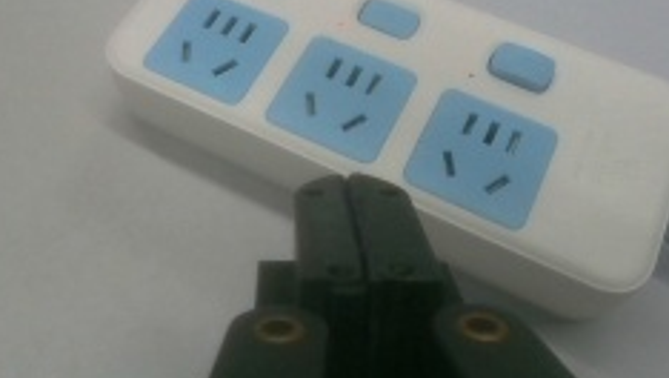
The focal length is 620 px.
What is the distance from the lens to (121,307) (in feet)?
0.59

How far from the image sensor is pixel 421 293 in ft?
0.27

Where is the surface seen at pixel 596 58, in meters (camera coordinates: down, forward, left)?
(-0.039, 0.189, -0.077)

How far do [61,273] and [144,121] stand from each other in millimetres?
57

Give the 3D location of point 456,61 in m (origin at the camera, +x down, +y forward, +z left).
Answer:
(-0.038, 0.186, -0.036)

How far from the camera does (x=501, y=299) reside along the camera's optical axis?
18.5 centimetres

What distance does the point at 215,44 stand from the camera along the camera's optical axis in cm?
18.6

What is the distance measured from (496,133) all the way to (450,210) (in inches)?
1.08

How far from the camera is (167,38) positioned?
0.610 feet

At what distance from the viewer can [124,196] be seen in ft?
0.64

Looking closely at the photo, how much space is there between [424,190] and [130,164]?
3.82 inches

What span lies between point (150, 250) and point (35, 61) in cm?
8.6

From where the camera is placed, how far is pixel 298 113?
0.18m

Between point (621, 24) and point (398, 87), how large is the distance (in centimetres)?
10.5

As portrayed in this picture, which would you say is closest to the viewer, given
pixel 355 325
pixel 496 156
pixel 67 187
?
pixel 355 325

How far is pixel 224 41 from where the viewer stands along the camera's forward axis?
186 mm

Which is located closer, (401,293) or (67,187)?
(401,293)

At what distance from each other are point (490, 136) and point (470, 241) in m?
0.03

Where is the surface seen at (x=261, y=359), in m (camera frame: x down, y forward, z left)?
(0.018, 0.065, 0.008)

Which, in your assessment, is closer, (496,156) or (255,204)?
(496,156)

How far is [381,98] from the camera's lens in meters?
0.18

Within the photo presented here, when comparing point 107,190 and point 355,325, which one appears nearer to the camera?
point 355,325

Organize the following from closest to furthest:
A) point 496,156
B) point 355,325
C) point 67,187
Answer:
point 355,325 → point 496,156 → point 67,187
